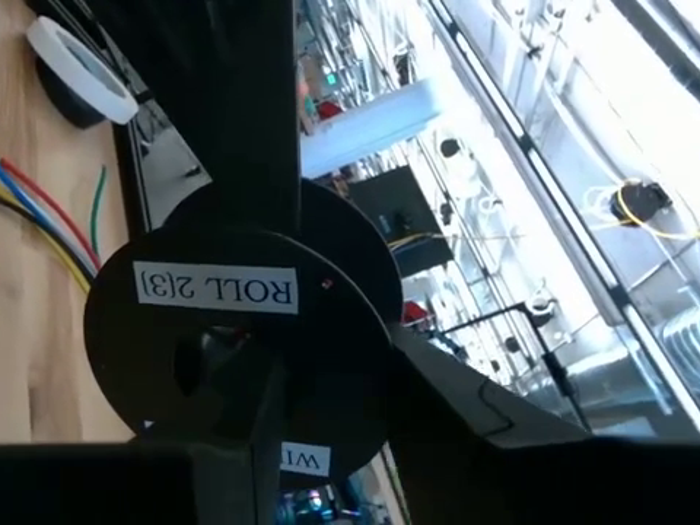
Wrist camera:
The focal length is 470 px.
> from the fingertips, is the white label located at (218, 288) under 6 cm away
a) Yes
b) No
a
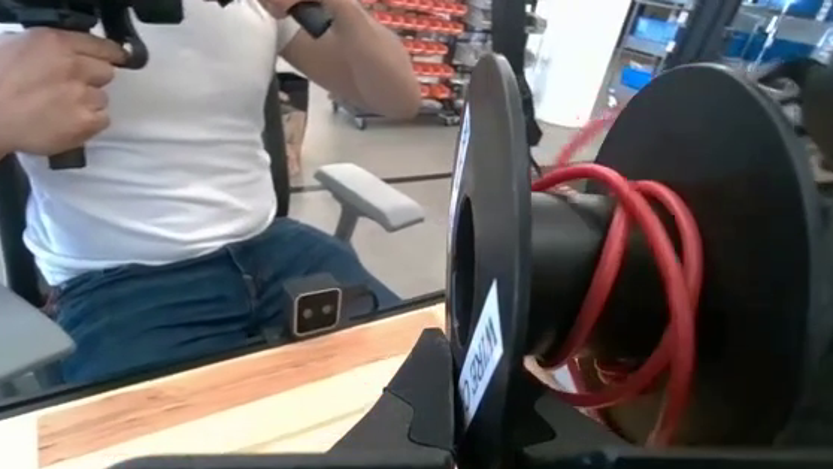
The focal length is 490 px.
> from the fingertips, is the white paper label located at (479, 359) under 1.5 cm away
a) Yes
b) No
b
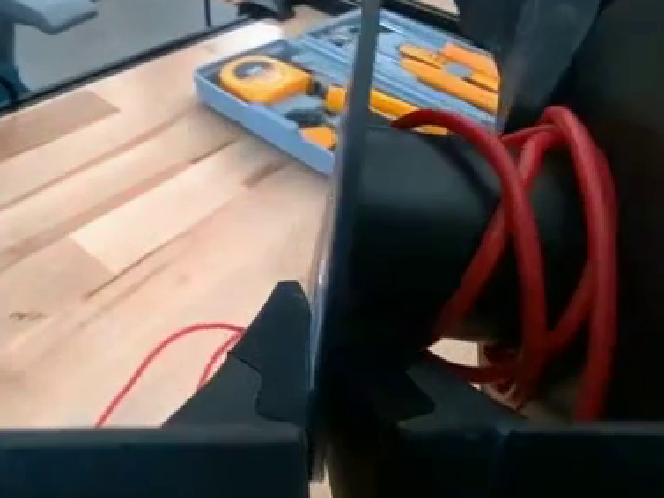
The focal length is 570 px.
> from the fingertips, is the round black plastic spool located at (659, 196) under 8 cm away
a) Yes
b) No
a
